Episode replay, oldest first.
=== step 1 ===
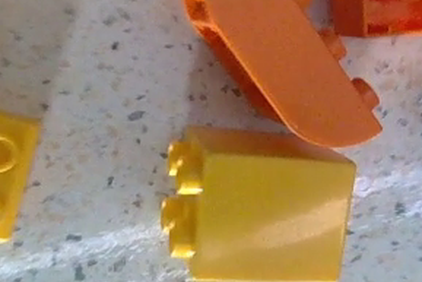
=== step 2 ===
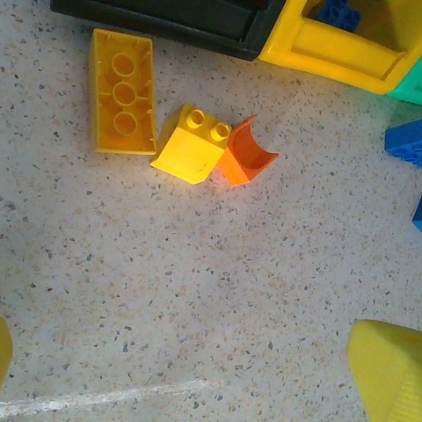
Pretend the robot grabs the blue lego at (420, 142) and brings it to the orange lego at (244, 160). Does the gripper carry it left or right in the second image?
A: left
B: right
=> A
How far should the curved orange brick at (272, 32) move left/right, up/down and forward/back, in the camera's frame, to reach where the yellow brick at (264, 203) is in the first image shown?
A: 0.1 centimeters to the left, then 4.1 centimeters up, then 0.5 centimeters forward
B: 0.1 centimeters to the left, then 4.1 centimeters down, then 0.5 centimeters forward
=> B
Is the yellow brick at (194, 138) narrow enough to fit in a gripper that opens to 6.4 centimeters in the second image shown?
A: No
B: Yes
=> B
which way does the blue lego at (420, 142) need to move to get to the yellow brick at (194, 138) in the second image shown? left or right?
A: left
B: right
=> A
